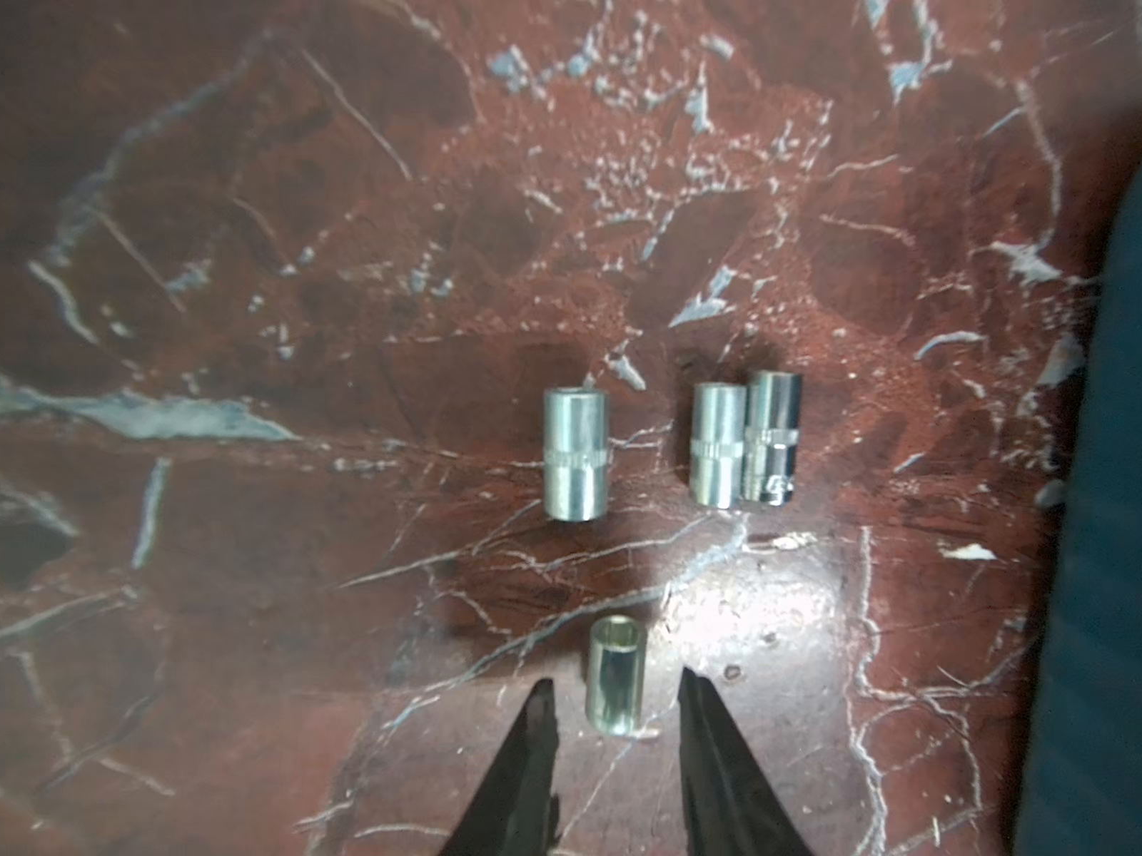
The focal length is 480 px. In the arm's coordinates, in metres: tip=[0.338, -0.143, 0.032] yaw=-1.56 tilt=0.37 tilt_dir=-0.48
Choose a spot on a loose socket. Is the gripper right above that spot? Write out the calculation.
Loose socket: at (615, 685)
Where the gripper would land: (616, 678)
Offset right in the image ≈ -0.001 m
Offset up in the image ≈ -0.002 m
Image right, in the arm's axes = (cos(yaw), sin(yaw)) = (cos(-1.56), sin(-1.56)) = (0.011, -1.000)
Image up, in the arm's axes = (-sin(yaw), cos(yaw)) = (1.000, 0.011)
Move = offset right · image right + offset up · image up = -0.001 · (0.011, -1.000) + (-0.002) · (1.000, 0.011) = (-0.002, 0.001) m
New position = tip + move = (0.338, -0.143) + (-0.002, 0.001) = (0.336, -0.142) m
Distance to move = √((-0.002)² + 0.001²) = 0.002 m
Lined up (within 0.02 m)? 0.002 < 0.02, so yes
